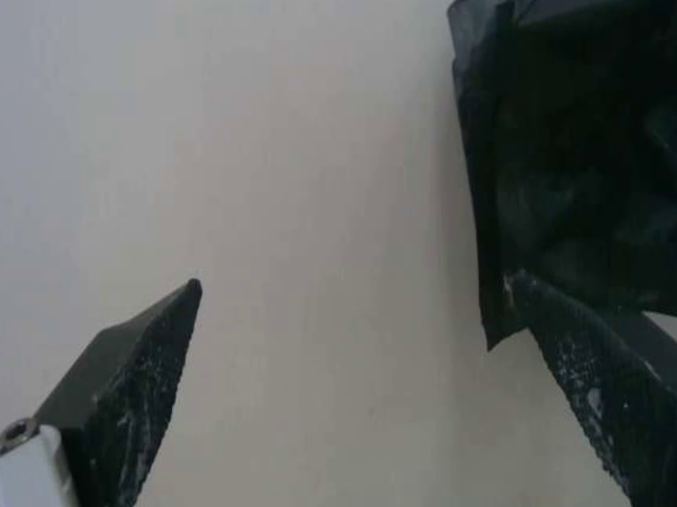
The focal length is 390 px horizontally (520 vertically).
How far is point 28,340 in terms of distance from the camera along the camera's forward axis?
43.0 cm

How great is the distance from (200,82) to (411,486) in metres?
0.446

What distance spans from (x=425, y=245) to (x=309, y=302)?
14.4cm

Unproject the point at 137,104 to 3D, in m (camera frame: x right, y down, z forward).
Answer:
(-0.220, -0.123, 0.414)

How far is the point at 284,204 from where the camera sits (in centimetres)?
44.3

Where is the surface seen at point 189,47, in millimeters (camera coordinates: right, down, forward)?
(-162, -167, 413)

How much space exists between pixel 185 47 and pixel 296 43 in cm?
12.0

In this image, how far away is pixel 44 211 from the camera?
41.5cm

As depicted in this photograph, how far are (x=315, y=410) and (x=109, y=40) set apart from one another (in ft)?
1.288

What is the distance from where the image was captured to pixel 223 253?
448mm

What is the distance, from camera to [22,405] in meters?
0.442

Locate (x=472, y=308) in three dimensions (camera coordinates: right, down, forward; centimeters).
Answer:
(16.0, 5.0, 47.0)

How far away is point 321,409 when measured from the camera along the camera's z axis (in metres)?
0.481

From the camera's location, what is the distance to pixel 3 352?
0.430m

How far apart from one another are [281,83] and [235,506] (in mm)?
396

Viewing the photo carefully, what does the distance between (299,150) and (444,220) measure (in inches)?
6.93

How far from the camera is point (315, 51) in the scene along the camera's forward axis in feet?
1.379

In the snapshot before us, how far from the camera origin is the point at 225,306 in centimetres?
45.6
